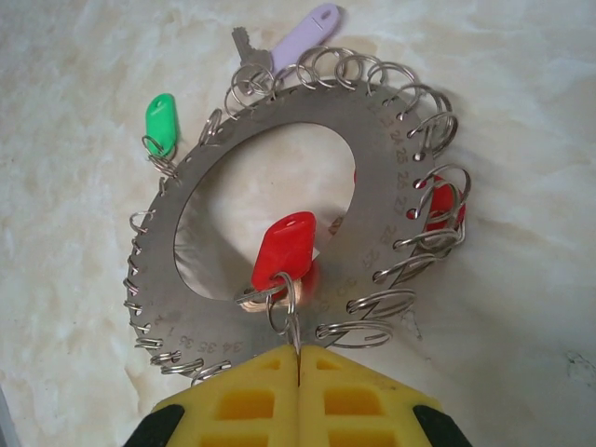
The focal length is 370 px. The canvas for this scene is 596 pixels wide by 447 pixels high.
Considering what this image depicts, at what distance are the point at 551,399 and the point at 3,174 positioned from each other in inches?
15.56

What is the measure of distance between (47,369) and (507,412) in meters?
0.241

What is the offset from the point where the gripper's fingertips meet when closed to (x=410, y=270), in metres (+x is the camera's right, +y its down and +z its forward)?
(0.034, -0.022, 0.020)

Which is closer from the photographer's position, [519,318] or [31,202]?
[519,318]

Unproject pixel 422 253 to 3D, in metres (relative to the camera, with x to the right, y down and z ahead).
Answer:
(0.039, 0.008, 0.115)

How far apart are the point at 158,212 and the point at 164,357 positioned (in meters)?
0.080

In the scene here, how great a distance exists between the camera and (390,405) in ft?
0.207

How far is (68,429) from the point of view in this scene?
196 mm

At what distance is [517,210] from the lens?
0.127 m

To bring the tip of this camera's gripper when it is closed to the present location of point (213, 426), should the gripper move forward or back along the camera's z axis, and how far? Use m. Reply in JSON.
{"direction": "back", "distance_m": 0.035}

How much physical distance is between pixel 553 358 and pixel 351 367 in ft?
0.251

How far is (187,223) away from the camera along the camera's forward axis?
19.1cm

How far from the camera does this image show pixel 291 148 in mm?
178

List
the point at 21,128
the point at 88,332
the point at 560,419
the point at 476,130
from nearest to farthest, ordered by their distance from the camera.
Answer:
1. the point at 560,419
2. the point at 476,130
3. the point at 88,332
4. the point at 21,128

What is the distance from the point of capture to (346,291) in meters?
0.113

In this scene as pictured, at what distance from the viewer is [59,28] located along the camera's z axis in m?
0.335

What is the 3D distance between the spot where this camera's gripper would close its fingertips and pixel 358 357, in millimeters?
52

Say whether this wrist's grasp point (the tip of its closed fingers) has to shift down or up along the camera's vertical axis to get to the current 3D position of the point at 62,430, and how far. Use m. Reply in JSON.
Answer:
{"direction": "down", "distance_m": 0.076}

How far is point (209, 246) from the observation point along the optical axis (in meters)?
0.184

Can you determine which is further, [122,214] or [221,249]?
[122,214]

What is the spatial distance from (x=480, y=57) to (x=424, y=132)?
0.166 feet

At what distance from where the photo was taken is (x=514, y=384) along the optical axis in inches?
4.51

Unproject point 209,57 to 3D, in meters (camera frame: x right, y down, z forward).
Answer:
(-0.055, -0.105, 0.226)

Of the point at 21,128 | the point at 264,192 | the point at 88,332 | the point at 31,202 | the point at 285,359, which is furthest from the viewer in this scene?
the point at 21,128

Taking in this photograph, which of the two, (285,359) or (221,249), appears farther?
(221,249)

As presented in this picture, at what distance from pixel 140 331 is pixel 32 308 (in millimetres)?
142

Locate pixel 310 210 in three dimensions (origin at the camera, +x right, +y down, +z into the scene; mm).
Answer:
(6, -7, 164)
